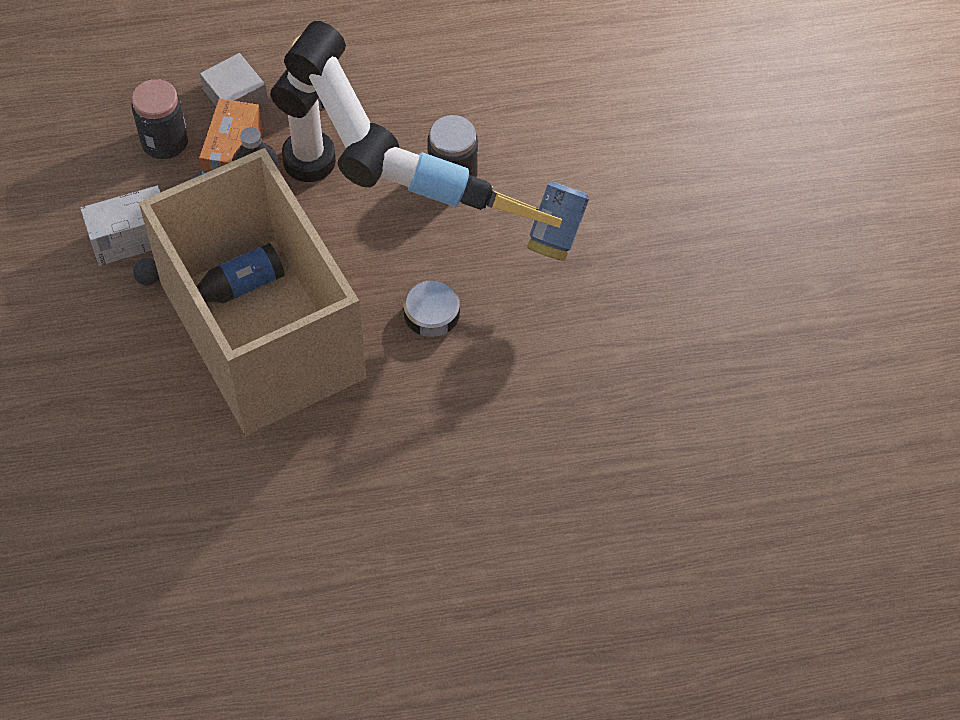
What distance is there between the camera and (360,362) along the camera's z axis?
2571mm

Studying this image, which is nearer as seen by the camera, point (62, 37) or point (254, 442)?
point (254, 442)

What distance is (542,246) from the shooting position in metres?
2.577

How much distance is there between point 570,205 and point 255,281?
49.3cm

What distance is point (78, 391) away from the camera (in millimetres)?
2604

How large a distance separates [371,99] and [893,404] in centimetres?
97.4

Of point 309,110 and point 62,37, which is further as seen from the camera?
point 62,37

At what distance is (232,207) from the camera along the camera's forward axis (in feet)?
8.572

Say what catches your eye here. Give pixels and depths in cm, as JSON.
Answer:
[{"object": "can", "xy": [431, 308], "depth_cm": 264.0}]

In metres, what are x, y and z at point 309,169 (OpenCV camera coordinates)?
(-0.269, -0.301, 2.769)

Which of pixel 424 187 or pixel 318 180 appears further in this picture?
pixel 318 180

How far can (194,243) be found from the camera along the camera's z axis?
263.6 cm

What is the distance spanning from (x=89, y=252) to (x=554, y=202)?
0.737 meters

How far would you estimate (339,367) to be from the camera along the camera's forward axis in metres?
2.550

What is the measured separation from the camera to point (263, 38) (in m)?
2.945

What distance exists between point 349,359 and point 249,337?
0.192m

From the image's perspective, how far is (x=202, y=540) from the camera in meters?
2.485

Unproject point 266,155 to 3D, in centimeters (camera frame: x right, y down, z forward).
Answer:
(-31.1, -29.8, 255.1)
